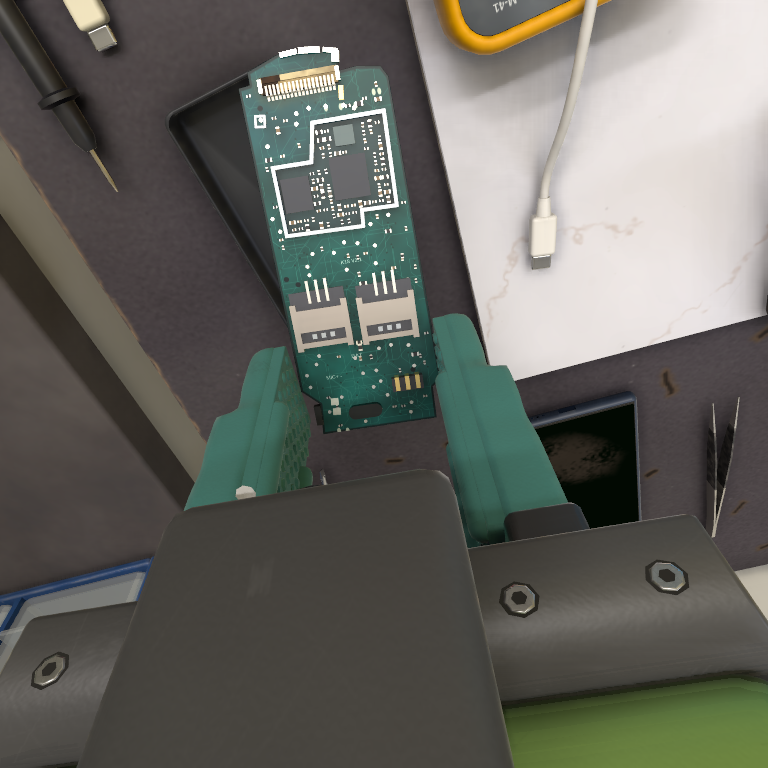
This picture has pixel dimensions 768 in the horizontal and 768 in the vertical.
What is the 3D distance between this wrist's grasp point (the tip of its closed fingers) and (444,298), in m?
0.10

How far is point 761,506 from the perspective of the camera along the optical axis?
0.34m

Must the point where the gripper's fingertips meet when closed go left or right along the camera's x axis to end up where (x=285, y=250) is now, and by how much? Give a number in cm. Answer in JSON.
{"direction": "left", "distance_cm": 2.2}

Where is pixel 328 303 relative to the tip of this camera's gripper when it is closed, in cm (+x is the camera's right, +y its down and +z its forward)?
(-1.1, -1.9, -0.7)

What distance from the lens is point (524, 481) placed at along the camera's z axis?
0.09 m

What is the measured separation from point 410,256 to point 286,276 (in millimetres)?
35

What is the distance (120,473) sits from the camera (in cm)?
30.0

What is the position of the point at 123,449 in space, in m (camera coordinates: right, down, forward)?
(-0.142, 0.036, 0.290)

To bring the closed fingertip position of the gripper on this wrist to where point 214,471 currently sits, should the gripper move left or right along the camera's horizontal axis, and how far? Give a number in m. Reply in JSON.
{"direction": "left", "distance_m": 0.031}

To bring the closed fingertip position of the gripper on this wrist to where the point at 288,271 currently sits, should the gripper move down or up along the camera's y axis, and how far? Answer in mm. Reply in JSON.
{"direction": "up", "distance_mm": 28}

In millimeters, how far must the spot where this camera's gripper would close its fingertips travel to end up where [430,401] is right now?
21

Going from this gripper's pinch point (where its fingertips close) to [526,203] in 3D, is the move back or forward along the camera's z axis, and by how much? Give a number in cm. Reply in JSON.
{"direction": "forward", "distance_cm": 5.9}

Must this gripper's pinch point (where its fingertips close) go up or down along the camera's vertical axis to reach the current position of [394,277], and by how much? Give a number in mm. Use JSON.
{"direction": "up", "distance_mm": 26}

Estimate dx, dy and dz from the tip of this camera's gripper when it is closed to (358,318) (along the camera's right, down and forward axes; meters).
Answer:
(-0.003, -0.015, -0.005)

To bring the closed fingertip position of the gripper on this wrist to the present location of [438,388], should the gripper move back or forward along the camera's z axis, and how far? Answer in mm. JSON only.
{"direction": "back", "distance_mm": 34}

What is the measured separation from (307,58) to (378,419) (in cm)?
9.8

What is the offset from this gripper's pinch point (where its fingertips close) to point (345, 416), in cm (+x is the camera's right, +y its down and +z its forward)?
(-0.7, 1.4, 0.4)

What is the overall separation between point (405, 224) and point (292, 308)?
3.9 centimetres

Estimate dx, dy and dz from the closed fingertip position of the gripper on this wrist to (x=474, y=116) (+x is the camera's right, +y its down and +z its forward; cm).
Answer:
(3.8, -9.5, 4.0)

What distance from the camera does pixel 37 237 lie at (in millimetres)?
277
